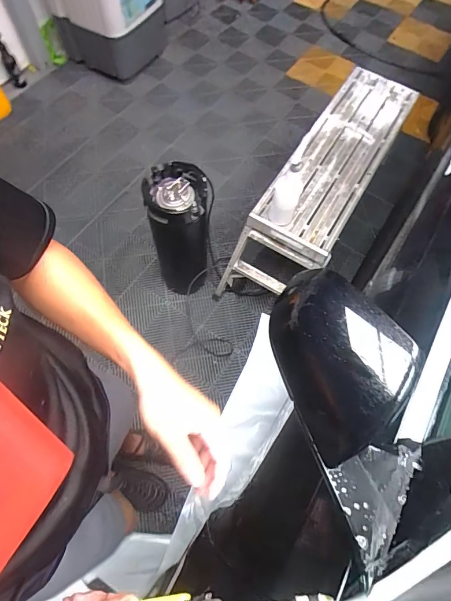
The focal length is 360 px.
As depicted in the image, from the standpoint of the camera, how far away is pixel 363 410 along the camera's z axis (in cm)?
38.5

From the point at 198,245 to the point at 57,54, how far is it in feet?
6.14

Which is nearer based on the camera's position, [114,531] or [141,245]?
[114,531]

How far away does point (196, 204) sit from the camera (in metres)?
1.17

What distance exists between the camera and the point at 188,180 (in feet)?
3.93

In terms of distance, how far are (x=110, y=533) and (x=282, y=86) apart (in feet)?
7.76

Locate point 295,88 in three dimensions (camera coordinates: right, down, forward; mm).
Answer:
(420, -1280, 2143)

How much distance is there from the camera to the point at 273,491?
2.746 ft

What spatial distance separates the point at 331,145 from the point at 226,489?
4.473 ft

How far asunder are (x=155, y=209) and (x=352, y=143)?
82.7 cm

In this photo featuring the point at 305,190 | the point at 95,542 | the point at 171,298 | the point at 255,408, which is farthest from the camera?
the point at 171,298

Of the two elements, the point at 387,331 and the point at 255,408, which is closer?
the point at 387,331

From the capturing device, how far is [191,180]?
1.20 meters

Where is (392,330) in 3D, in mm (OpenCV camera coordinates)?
(184, 33, 391)

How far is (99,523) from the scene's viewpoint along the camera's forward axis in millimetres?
631

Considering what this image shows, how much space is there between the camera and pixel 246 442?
4.649 ft

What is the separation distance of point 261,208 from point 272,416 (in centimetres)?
83.3

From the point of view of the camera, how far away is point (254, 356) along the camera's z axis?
159.8 cm

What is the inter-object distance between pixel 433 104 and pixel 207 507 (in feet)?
7.46

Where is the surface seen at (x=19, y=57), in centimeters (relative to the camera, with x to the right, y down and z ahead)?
(-123.1, -145.6, 213.1)

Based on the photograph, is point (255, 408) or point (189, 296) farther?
point (189, 296)

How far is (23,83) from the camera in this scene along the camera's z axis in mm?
2126

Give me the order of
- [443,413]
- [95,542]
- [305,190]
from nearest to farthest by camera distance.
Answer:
[443,413], [95,542], [305,190]
